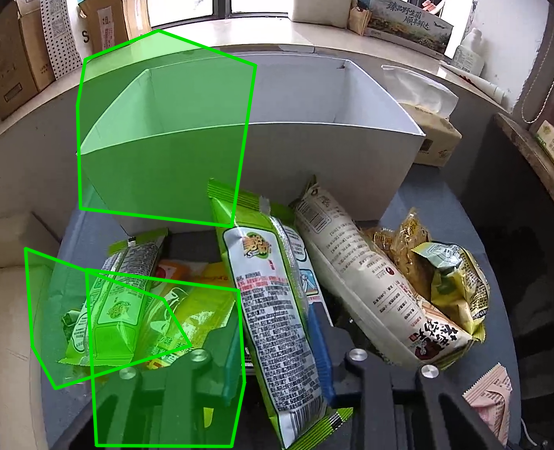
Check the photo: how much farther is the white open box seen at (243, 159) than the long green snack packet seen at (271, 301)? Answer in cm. 7.1 centimeters.
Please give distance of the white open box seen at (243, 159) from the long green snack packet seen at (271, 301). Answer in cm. 11.1 centimeters.
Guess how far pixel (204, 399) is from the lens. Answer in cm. 5.9 centimeters.
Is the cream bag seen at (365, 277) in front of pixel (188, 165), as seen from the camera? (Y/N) Y.
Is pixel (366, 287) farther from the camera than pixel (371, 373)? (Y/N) Y.
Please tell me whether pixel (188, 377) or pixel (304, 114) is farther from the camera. Pixel (304, 114).
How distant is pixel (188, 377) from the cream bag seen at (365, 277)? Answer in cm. 11.9 centimeters.
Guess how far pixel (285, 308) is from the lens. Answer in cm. 10.5 centimeters.
